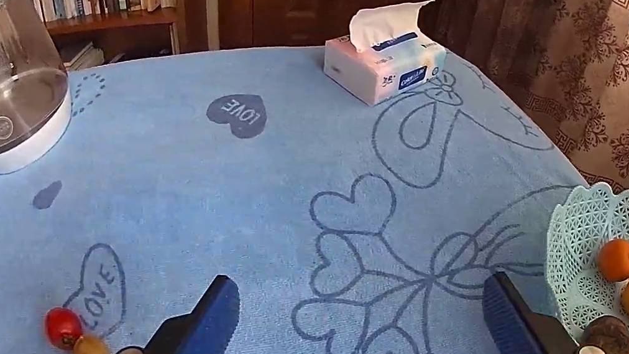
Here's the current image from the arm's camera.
Want the red cherry tomato @ [61, 326] closer to the image centre? Push it from which side, left or right? Answer: left
To tow the red cherry tomato @ [61, 326] further from the centre of the photo, which side of it should the rope be tied to, left or right? Answer: left
